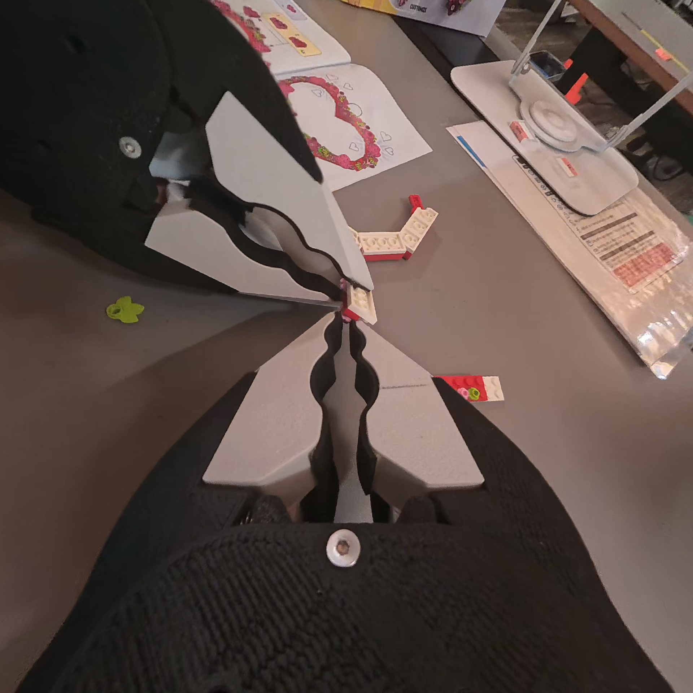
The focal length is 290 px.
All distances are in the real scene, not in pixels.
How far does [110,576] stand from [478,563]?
0.063 m

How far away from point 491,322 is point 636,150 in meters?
2.553

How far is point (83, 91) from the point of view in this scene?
0.272 ft

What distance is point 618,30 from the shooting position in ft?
3.245

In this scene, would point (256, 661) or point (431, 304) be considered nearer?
point (256, 661)

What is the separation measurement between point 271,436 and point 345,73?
334mm

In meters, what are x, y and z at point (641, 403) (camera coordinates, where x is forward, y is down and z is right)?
(0.223, 0.044, 0.226)

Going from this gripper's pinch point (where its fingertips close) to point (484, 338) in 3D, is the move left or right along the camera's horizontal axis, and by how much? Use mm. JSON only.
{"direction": "right", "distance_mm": 98}

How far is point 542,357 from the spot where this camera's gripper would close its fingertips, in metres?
0.158

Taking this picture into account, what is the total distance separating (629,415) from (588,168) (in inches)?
11.03

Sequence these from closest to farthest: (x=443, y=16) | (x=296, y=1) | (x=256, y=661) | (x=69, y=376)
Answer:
(x=256, y=661) < (x=69, y=376) < (x=296, y=1) < (x=443, y=16)

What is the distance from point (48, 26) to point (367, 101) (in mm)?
253

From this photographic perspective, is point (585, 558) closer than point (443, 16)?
Yes

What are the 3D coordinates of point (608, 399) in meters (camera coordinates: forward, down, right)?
(0.215, 0.039, 0.194)

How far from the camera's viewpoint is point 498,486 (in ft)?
0.208

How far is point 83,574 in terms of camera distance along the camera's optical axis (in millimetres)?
112

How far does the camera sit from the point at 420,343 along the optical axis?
0.190 meters

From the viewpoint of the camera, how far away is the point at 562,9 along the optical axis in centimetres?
293.8

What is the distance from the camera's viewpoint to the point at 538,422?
192mm

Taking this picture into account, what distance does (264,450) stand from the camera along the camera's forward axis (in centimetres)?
7.2

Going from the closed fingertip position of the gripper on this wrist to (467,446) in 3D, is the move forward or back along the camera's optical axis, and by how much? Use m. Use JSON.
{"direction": "back", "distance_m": 0.081}

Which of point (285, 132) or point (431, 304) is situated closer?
point (285, 132)

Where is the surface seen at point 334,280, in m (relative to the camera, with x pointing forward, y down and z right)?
(0.190, -0.043, -0.008)

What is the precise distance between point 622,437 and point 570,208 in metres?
0.225

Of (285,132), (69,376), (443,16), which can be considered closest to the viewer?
(285,132)

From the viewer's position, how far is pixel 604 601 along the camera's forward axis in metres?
0.047

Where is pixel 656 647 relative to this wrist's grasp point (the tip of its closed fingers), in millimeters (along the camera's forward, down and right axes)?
(5, 178, 170)
